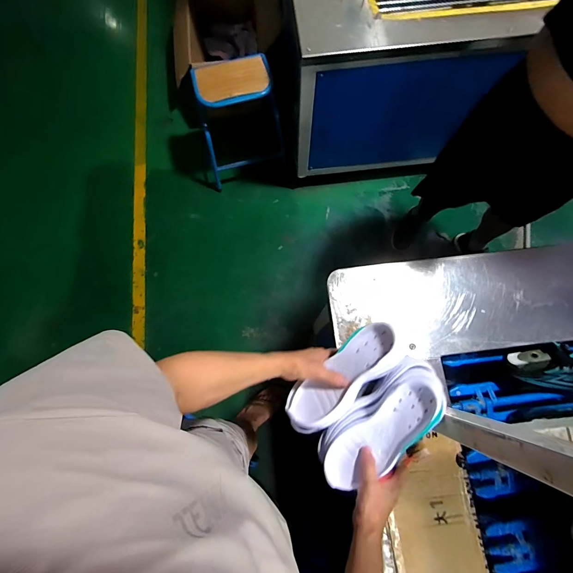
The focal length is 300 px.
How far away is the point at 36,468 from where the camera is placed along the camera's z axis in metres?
0.155

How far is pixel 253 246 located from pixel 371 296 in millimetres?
907

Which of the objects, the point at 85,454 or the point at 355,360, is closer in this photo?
the point at 85,454

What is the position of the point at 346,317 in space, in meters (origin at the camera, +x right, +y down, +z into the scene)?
(0.143, 0.074, 0.710)

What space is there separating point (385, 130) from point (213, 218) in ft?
3.004

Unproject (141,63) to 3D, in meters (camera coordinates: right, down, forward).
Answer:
(-0.847, -1.304, 1.750)

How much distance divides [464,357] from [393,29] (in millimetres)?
1009

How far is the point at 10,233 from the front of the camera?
5.408ft

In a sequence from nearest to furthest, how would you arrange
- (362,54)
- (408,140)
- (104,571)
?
(104,571) < (362,54) < (408,140)

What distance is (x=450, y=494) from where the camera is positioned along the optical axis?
2.025 feet

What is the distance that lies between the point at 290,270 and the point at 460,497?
42.15 inches

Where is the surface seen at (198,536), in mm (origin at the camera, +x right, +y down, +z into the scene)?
(-63, 178, 213)

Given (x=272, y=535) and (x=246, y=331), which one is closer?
(x=272, y=535)

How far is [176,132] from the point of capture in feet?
5.280

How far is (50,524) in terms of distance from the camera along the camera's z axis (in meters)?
0.146

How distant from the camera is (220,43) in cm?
164.1

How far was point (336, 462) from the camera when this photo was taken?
0.566m

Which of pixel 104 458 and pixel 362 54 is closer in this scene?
pixel 104 458

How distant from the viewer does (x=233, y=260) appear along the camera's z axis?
153.1 centimetres

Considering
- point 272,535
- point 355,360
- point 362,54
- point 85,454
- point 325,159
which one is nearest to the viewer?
point 85,454

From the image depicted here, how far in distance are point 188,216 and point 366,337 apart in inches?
47.48

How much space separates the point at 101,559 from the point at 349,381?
1.496 feet

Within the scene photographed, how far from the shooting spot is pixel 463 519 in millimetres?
597
